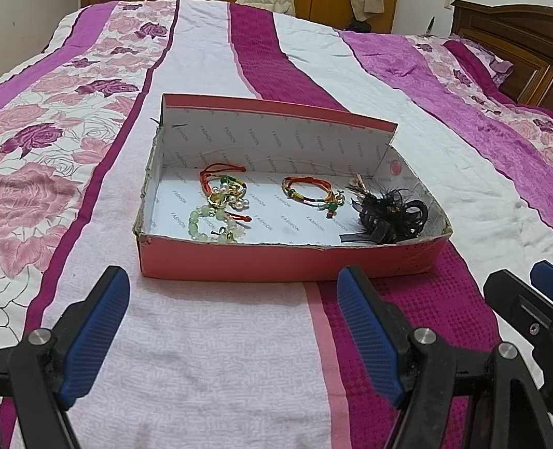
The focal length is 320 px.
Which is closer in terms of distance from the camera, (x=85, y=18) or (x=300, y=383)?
(x=300, y=383)

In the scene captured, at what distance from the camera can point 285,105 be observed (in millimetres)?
311

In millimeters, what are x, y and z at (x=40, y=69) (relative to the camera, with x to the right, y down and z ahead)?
(-578, -378, 558)

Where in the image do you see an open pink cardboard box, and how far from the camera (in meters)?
(288,262), 0.226 meters

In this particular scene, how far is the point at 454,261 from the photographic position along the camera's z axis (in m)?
0.303

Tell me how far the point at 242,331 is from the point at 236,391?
0.145ft

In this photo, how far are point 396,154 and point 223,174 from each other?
0.205m

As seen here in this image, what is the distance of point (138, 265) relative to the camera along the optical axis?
0.748ft

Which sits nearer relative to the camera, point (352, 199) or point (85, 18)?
point (352, 199)

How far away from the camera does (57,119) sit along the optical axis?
14.10 inches

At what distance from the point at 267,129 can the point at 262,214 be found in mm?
95

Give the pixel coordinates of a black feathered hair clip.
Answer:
(391, 218)

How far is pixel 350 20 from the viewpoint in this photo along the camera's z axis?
2.256 meters

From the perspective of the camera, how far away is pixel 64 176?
0.273 meters

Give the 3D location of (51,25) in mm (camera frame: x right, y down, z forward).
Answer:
(-1785, -1596, 1712)

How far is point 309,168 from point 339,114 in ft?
0.250

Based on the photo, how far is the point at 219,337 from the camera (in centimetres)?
20.1

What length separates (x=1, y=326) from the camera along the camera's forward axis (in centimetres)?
15.3

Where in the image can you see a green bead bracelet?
(211, 225)

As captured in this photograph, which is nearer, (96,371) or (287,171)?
(96,371)
